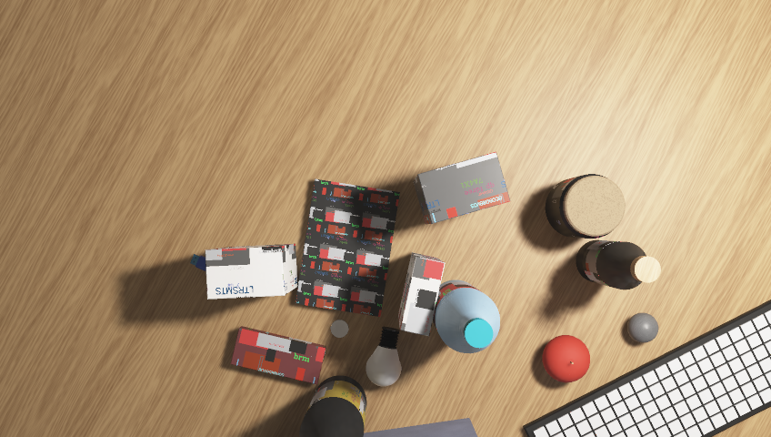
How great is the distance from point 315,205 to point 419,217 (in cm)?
14.7

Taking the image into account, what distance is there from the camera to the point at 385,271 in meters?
1.180

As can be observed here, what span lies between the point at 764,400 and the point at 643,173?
355 mm

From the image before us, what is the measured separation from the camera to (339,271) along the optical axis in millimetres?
1180

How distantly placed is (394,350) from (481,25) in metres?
0.473

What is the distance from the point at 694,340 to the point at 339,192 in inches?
21.10

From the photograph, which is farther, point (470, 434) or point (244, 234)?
point (244, 234)

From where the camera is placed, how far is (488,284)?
119.6cm

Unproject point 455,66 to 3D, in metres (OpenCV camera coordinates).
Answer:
(0.098, -0.214, 1.199)

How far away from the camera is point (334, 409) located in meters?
0.998

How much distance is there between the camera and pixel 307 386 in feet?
3.921

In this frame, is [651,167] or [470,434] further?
[651,167]

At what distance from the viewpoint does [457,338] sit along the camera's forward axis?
97.2 centimetres

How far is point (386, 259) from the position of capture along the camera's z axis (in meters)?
1.180

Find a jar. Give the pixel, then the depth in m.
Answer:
(585, 207), 1.074 m

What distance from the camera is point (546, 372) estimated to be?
1.195 m

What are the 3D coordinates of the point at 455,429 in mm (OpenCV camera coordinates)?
(95, 283, 1141)
